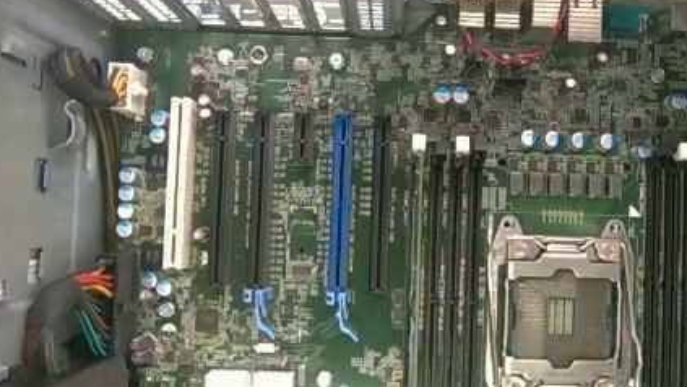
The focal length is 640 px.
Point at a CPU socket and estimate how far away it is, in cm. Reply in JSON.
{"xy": [561, 291], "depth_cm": 33.5}
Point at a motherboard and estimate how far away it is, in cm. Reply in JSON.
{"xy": [377, 228], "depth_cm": 33.6}
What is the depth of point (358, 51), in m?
0.341
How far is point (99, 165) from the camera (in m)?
0.330
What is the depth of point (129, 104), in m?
0.314
